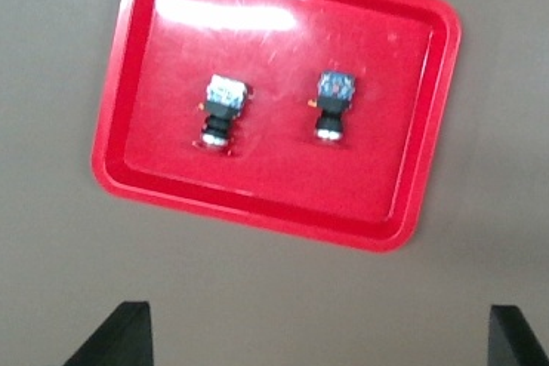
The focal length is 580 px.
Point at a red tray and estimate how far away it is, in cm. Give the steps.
Pixel: (206, 11)
Edge pixels: (110, 58), (436, 132)
Apparent size = sqrt((436 - 110)**2 + (132 - 58)**2) = 334 px
Actual size ~ 33.3 cm
Distance from the camera = focal length * actual size / apparent size = 580 * 33.3 / 334 = 57.8 cm
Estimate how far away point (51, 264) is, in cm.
60.8
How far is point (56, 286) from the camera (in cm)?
61.0
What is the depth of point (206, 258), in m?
0.614
